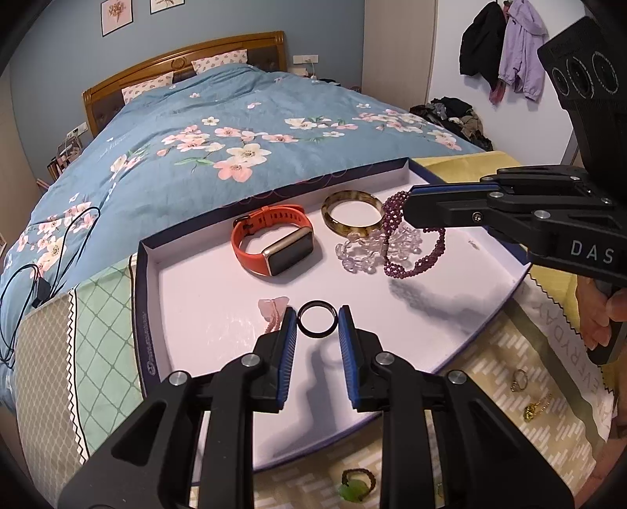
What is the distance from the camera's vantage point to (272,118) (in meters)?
0.73

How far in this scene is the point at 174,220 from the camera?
1.094 feet

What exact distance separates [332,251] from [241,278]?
76 mm

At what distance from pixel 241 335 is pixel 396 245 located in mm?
143

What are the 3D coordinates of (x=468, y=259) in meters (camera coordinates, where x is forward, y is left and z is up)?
(0.191, -0.141, -0.007)

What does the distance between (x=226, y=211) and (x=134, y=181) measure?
365 mm

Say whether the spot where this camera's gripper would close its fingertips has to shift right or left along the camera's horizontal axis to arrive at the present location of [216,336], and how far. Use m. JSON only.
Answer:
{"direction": "left", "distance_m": 0.067}

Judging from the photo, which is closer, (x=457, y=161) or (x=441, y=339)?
(x=441, y=339)

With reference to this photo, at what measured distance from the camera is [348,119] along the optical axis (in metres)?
0.71

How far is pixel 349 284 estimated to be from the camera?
0.576ft

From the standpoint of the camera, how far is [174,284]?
17.3 centimetres

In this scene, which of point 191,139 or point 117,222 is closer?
point 117,222

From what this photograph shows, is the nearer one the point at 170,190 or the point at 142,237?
the point at 142,237

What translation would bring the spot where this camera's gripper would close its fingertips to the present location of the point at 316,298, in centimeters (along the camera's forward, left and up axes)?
(3.7, 0.0, 0.3)

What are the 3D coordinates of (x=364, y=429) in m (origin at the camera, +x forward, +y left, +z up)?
(0.109, -0.027, -0.101)

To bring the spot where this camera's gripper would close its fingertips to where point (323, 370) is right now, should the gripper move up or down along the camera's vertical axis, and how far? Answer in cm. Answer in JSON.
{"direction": "down", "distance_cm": 3.7}

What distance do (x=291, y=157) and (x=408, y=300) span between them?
0.38m

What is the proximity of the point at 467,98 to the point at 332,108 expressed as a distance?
47.76 inches

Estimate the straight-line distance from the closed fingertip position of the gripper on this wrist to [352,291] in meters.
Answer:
0.05

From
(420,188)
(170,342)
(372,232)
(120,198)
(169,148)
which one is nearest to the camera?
(420,188)

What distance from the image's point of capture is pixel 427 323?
0.15 metres

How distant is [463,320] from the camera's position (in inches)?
5.98

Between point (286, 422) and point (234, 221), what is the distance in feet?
0.52

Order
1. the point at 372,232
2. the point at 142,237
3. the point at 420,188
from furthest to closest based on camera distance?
the point at 142,237, the point at 372,232, the point at 420,188

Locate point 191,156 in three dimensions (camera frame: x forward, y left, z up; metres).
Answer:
(0.419, 0.256, 0.196)

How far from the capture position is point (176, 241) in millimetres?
183

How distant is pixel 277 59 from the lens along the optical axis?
154.4 cm
